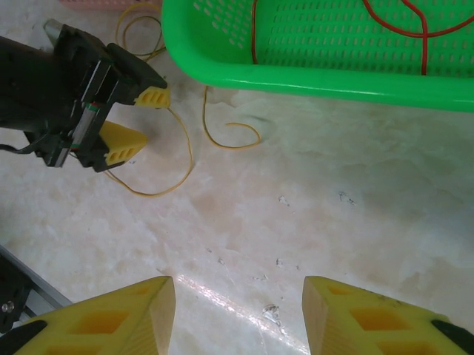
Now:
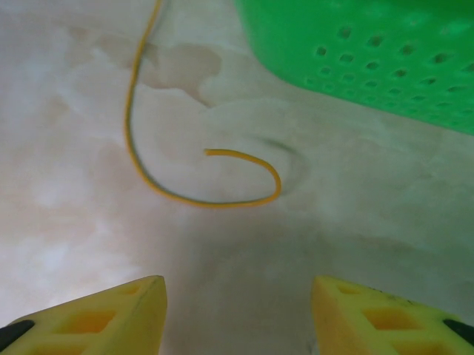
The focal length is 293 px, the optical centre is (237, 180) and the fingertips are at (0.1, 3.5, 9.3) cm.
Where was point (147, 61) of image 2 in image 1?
[208, 92]
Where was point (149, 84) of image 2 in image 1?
[210, 102]
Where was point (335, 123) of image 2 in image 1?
[288, 104]
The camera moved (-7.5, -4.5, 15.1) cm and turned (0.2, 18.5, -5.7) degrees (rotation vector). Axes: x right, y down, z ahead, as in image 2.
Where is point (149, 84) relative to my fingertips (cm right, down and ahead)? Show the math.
Same point in image 1: (210, 102)
Lens distortion: small
With the camera's turn undone = (210, 102) rotated by (-0.2, -18.5, 5.7) degrees = (117, 89)
Shift in x = 117 − 149 = -32 px
Pixels from centre = 117 − 237 = -120 px
Depth = (focal length × move right − pixels from centre × move ahead) / shift = (293 × (-7.5) − (-120) × 15.1) / (-32) = (-2197.5 − (-1812)) / (-32) = -385.5 / (-32) = 12.0 cm
Right of the camera = (x − centre x) × depth / focal length = (149 − 237) × 12.0 / 293 = -3.6 cm
Down from the camera = (y − centre y) × depth / focal length = (84 − 180) × 12.0 / 293 = -3.9 cm
From the fingertips = (right, down, depth) − fingertips = (-3.6, -3.9, 12.0) − (0.1, 3.5, 9.3) = (-3.7, -7.4, 2.7) cm
Between the fingers? no
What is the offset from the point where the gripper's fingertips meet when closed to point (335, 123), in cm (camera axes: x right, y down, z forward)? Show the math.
Same point in image 1: (288, 104)
Lens distortion: small
With the camera's turn undone = (288, 104) rotated by (-0.2, -18.5, 5.7) degrees = (200, 106)
Shift in x = 200 − 335 = -135 px
Pixels from centre = 200 − 237 = -37 px
Depth = (focal length × move right − pixels from centre × move ahead) / shift = (293 × (-7.5) − (-37) × 15.1) / (-135) = (-2197.5 − (-558.7)) / (-135) = -1638.8 / (-135) = 12.1 cm
Right of the camera = (x − centre x) × depth / focal length = (335 − 237) × 12.1 / 293 = 4.0 cm
Down from the camera = (y − centre y) × depth / focal length = (123 − 180) × 12.1 / 293 = -2.4 cm
From the fingertips = (right, down, depth) − fingertips = (4.0, -2.4, 12.1) − (0.1, 3.5, 9.3) = (3.9, -5.9, 2.8) cm
Between the fingers? no
